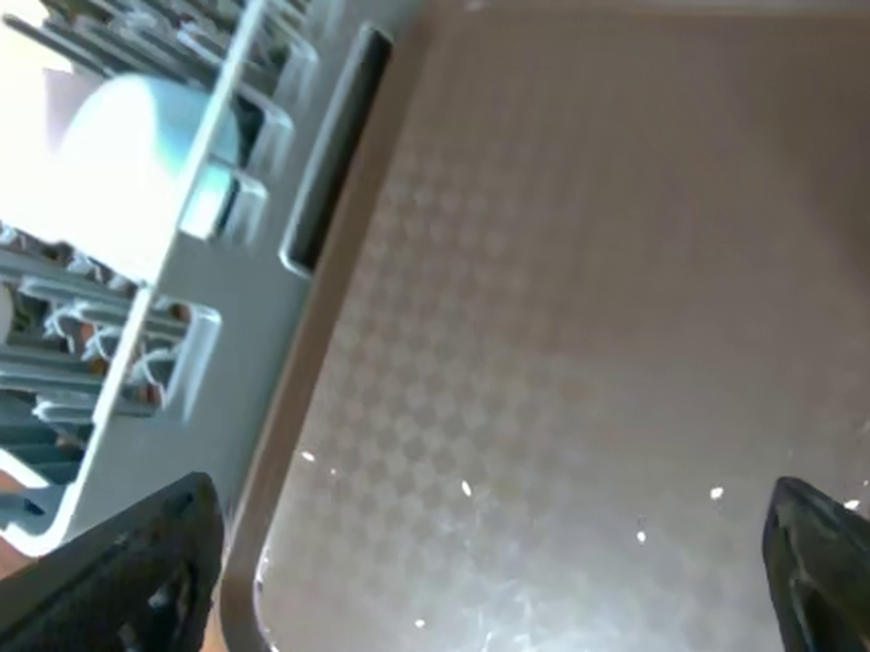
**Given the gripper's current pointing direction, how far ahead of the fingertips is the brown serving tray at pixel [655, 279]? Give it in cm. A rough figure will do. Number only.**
20

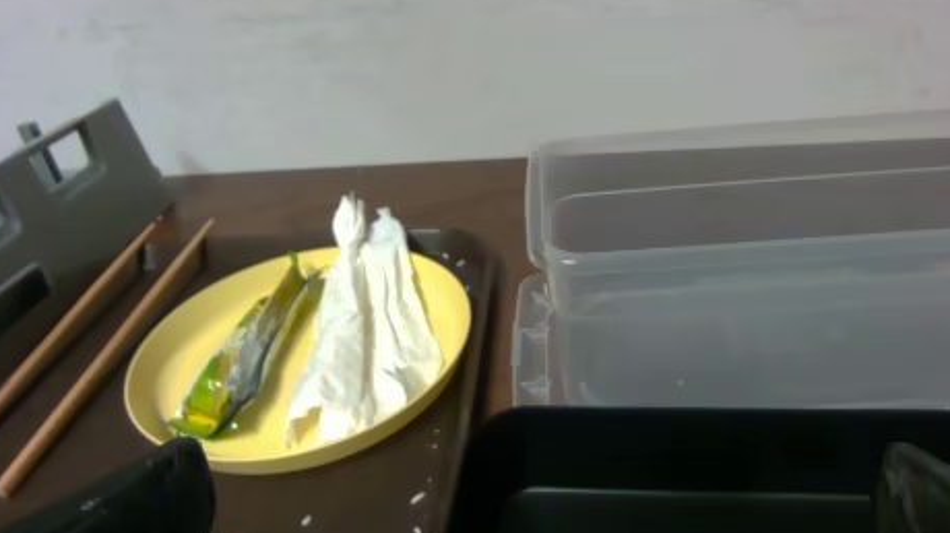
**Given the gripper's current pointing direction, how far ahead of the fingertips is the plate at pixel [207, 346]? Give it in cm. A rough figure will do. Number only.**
26

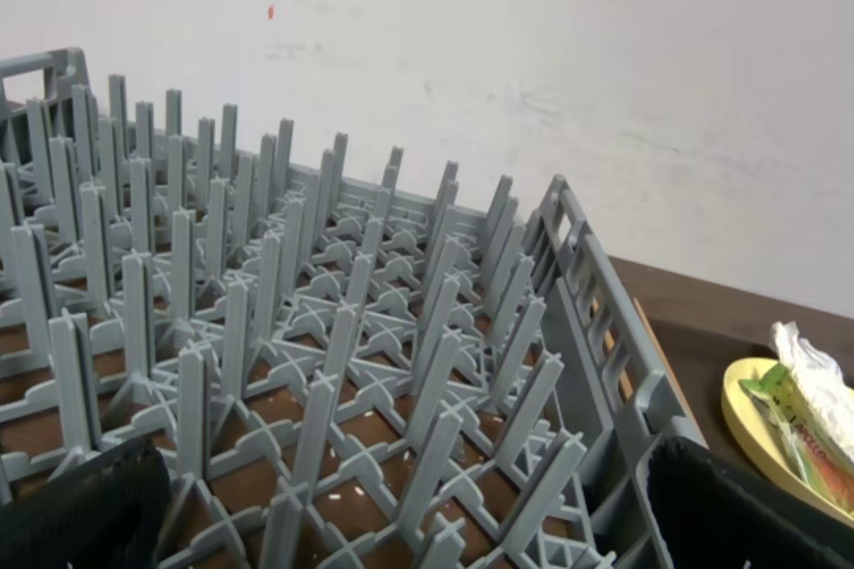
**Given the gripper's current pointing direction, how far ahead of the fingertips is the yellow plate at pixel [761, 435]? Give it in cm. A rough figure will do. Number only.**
22

